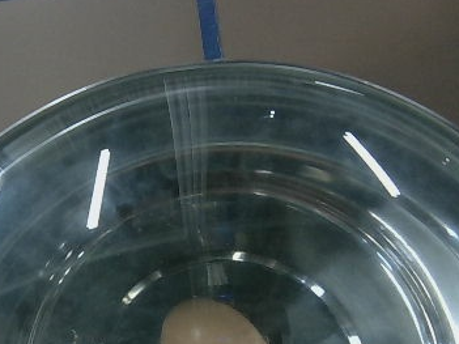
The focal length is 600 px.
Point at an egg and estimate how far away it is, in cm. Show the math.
Position in the image: (203, 328)
Opposite edges: (161, 333), (259, 333)
Size in the image = 259 - 161 = 98 px
Physical size ≈ 4.5 cm
Distance = focal length * physical size / size in the image = 600 * 4.5 / 98 = 27.6 cm
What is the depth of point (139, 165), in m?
0.23
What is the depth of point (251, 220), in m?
0.27
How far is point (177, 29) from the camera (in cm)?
33.4
